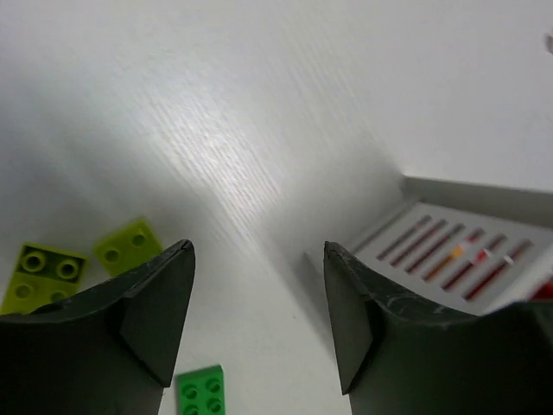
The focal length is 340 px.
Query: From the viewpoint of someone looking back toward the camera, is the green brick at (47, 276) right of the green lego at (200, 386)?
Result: yes
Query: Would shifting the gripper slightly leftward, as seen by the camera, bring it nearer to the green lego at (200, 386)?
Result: yes
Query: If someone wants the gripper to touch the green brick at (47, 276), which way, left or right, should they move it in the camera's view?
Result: left
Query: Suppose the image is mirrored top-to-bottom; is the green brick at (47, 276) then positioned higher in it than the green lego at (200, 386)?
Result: no
